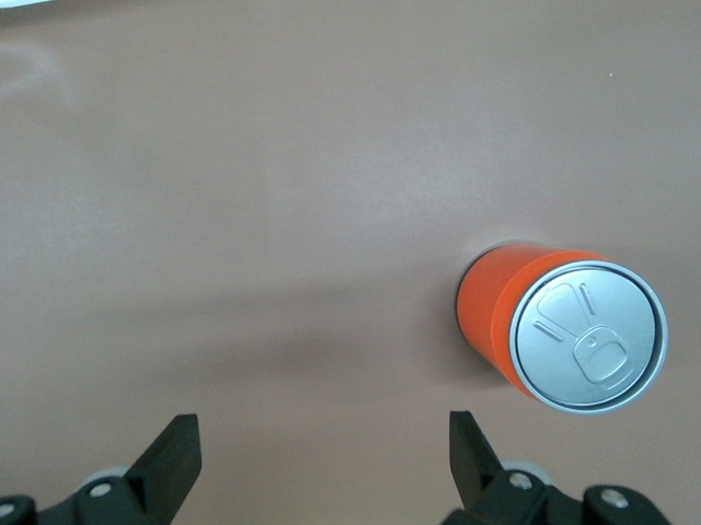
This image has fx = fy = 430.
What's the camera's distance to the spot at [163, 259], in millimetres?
644 mm
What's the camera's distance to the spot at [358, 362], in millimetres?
652 mm
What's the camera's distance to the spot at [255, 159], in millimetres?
630 mm
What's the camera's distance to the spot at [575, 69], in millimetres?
611 mm
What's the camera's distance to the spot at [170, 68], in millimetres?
621 mm
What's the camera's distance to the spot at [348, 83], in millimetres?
619 mm
